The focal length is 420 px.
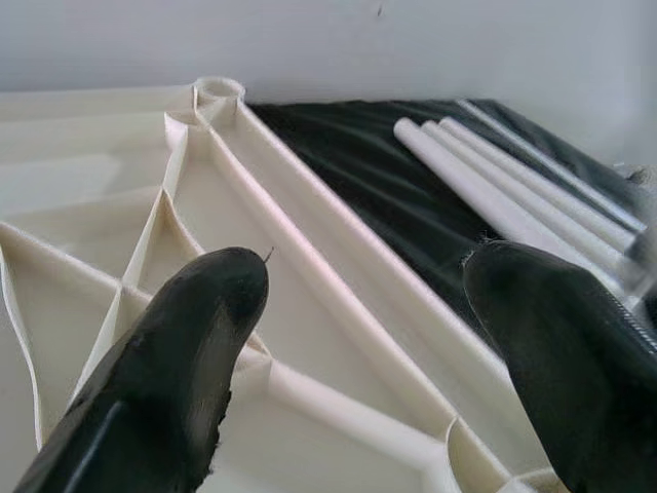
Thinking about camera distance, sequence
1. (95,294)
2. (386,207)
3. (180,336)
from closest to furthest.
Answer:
(180,336) → (95,294) → (386,207)

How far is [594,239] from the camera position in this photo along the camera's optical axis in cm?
38.7

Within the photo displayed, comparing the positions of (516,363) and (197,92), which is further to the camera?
(197,92)

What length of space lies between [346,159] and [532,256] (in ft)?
1.268

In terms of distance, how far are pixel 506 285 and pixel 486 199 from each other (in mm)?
367

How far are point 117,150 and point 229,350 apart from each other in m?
0.333

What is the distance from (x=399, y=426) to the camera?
0.690 feet

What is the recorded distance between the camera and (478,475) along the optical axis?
198 mm

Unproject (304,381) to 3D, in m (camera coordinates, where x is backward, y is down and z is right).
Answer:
(-0.212, 0.070, -0.014)

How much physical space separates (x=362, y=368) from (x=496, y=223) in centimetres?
23.8

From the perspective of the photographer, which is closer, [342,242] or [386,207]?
[342,242]

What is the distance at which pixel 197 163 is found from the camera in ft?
1.191

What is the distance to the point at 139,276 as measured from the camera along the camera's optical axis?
25.1 cm

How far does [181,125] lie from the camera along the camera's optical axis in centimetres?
38.5

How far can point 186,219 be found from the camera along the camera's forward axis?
299 millimetres

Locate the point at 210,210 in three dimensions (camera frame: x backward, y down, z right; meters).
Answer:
(-0.320, -0.027, -0.093)

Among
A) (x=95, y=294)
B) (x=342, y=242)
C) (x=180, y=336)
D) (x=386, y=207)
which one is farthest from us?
(x=386, y=207)

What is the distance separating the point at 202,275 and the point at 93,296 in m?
0.185

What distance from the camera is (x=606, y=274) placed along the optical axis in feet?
1.166

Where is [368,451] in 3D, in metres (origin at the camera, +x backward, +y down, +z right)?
(-0.198, 0.098, 0.017)

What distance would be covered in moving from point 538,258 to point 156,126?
383 mm

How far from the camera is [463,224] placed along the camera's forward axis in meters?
0.402
